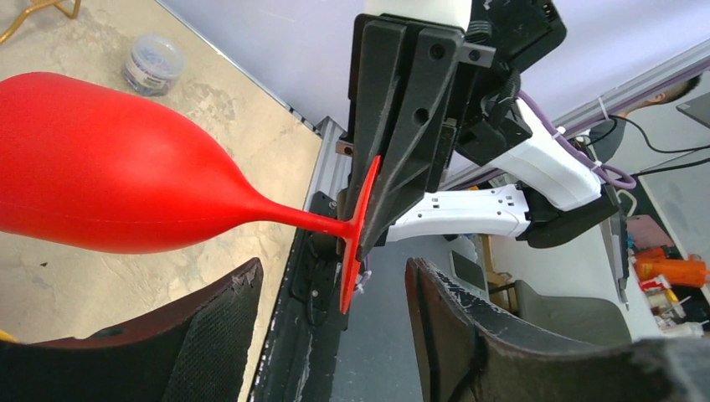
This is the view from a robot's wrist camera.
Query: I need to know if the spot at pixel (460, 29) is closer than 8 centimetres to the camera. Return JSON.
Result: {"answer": false}
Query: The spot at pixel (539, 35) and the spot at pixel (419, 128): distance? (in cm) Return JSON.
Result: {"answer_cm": 12.6}
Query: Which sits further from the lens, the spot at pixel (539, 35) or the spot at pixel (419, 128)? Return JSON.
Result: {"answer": "spot at pixel (539, 35)"}
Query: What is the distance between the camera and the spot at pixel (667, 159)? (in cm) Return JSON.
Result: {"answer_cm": 252.3}
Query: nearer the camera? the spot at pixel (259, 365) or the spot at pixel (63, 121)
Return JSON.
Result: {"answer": "spot at pixel (63, 121)"}
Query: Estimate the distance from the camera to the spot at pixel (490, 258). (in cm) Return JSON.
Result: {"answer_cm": 278.8}
